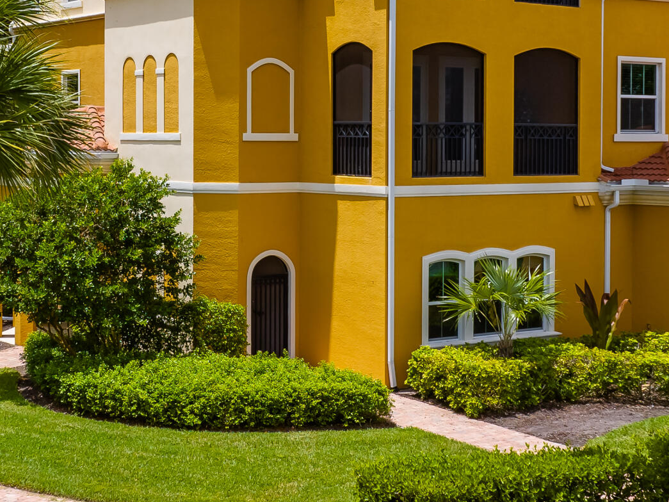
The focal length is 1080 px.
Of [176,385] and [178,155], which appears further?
[178,155]

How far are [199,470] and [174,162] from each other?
8.02 metres

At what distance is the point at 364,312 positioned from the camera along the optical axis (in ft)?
65.4

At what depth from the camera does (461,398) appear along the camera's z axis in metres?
18.4

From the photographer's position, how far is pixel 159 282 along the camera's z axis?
19.5 meters

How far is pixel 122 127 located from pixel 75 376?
21.2ft

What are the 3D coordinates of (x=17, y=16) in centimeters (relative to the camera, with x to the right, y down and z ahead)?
(-378, -279, 1247)

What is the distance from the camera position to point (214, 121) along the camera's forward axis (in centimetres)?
2030

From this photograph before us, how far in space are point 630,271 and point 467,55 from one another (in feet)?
19.5

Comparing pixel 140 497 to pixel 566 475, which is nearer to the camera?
pixel 566 475

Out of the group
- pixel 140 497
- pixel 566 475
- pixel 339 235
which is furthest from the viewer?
pixel 339 235

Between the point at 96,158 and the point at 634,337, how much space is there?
451 inches

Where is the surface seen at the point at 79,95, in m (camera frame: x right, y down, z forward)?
(-6.37, -3.87, 26.28)

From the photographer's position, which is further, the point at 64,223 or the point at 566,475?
the point at 64,223

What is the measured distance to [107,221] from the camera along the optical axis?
715 inches

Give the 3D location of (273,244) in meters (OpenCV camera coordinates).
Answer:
(-1.22, -0.14, 20.96)

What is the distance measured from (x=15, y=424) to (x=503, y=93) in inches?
419

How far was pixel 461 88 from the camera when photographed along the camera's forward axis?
20667mm

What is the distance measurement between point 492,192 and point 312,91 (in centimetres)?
393

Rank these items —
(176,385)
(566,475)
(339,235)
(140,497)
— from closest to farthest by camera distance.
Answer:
(566,475)
(140,497)
(176,385)
(339,235)

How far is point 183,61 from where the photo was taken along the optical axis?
2040 centimetres

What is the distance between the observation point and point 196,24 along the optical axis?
20.1 m

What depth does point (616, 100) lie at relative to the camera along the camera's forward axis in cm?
2254
